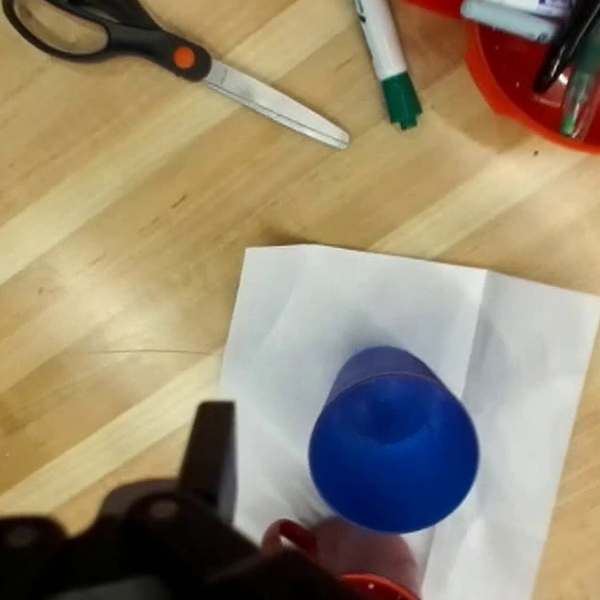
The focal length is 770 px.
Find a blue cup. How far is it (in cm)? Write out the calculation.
Location: (392, 452)
Opposite edges: (357, 524), (433, 374)
Size in pixels = √((433 − 357)² + (524 − 374)²) = 168 px
True size ≈ 7.9 cm
Depth = focal length × true size / size in pixels = 770 × 7.9 / 168 = 36.2 cm
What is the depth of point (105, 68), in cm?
43.0
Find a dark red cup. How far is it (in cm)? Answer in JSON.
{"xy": [360, 557], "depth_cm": 43.7}
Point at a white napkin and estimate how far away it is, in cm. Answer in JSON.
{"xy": [528, 388], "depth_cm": 44.8}
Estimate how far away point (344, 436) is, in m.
0.365
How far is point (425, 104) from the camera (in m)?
0.424
